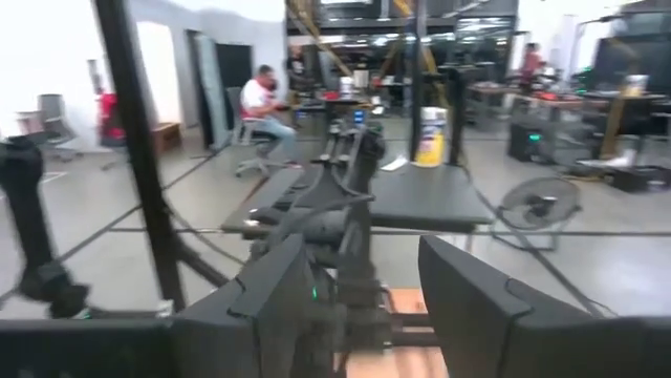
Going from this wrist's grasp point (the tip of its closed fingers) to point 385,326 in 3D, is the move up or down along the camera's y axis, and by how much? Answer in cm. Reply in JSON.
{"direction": "down", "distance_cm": 25.6}

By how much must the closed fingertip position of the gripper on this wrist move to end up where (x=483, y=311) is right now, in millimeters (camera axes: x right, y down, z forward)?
(21, 6, -39)

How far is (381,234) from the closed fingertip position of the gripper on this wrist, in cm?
290.8

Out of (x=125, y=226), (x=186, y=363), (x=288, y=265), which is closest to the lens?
(x=186, y=363)

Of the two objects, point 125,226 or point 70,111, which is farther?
point 70,111

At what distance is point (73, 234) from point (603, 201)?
514.0 centimetres

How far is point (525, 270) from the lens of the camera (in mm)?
2439

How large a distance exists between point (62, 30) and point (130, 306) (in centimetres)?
415.4

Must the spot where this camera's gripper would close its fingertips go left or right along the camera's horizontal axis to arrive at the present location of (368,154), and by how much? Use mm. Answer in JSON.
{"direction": "right", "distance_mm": 44}

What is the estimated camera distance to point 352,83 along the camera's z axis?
391.0 centimetres

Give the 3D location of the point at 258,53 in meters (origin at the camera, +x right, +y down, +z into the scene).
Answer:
(-1.161, -2.189, 5.366)

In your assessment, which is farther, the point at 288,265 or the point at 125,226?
the point at 125,226

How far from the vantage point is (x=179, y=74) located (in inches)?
204.96

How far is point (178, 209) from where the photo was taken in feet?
11.099

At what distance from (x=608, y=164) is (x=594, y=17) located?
2094 millimetres

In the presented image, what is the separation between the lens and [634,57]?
399.1 centimetres

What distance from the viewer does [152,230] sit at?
1.953 ft

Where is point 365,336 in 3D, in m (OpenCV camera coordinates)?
(0.067, 0.287, 0.668)

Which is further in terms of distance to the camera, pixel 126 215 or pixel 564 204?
pixel 126 215

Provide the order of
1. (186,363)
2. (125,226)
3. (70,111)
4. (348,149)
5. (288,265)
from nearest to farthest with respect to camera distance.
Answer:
(186,363)
(288,265)
(348,149)
(125,226)
(70,111)

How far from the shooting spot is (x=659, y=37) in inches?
153.52

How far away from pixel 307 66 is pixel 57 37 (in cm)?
321.9

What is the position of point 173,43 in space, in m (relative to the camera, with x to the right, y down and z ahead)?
(-2.377, -2.216, 5.063)

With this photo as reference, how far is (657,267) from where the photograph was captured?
2432 millimetres

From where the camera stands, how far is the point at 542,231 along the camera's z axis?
290.2 cm

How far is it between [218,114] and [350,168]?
4933 millimetres

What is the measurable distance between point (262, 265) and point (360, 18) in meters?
5.579
